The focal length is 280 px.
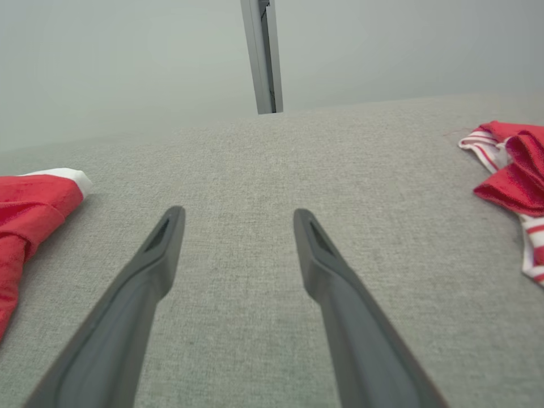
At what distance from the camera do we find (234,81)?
2.101 ft

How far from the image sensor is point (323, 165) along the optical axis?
0.836 feet

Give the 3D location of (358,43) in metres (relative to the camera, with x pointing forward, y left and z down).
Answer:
(0.578, -0.173, -0.326)

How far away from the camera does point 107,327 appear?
6.0cm

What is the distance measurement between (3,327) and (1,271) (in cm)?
3.5

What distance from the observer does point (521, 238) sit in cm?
17.5

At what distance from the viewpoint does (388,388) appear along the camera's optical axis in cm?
5.5

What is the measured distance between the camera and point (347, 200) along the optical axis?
8.43 inches

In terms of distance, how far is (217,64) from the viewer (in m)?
0.618

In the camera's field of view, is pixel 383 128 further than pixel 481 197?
Yes

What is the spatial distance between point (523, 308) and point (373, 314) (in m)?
0.127

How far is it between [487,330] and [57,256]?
0.903 feet

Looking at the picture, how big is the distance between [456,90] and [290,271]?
2.111 feet

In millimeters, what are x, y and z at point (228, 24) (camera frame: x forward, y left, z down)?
(571, 91, -377)

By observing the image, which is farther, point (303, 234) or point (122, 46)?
point (122, 46)

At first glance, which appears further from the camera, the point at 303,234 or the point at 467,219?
the point at 467,219

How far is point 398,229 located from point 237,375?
13.0 cm

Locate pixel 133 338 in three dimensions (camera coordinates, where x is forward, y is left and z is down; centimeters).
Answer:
(6.3, 3.3, 3.2)

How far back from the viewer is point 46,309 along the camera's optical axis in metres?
0.166

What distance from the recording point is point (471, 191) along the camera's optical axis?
0.210 m

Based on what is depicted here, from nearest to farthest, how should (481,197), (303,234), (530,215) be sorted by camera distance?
(303,234)
(530,215)
(481,197)

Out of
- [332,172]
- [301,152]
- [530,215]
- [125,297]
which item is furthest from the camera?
[301,152]

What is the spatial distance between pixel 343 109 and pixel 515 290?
279 millimetres
